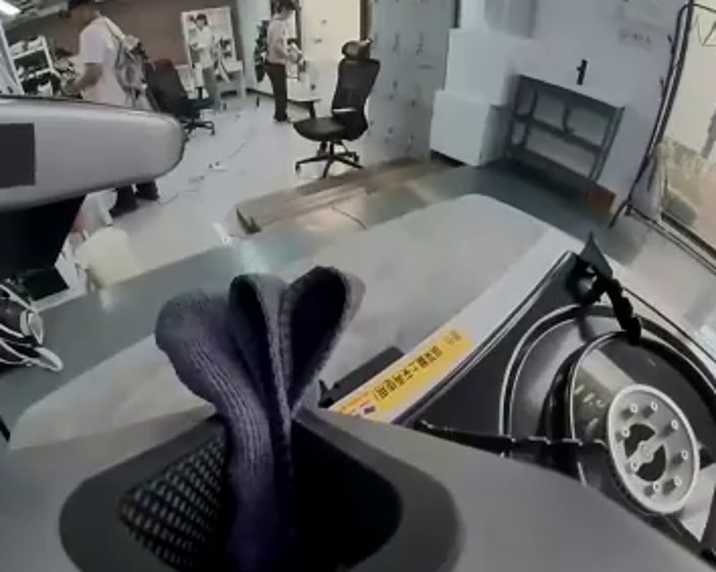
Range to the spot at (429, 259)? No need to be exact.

34 cm

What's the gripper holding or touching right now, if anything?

A dark, folded knit cloth

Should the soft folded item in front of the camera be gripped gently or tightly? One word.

Gently

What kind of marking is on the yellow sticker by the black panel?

Printed dark characters

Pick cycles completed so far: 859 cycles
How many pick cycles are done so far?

859 cycles

